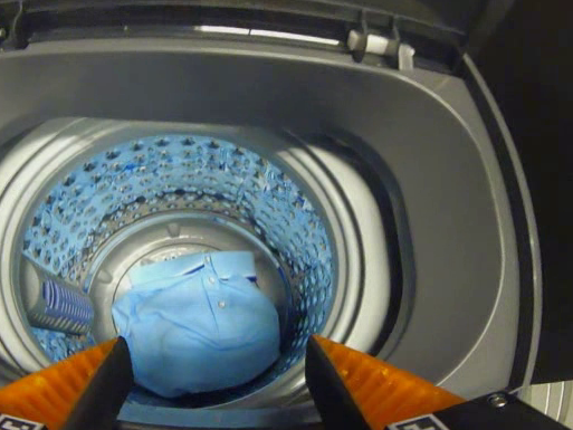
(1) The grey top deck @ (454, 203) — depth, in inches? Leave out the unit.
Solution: 6.7
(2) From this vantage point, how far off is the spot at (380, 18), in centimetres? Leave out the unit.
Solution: 15.7
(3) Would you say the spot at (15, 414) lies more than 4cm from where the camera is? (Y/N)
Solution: Y
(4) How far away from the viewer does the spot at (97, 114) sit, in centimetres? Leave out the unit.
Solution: 17.9
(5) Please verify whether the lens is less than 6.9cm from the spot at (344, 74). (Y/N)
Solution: N
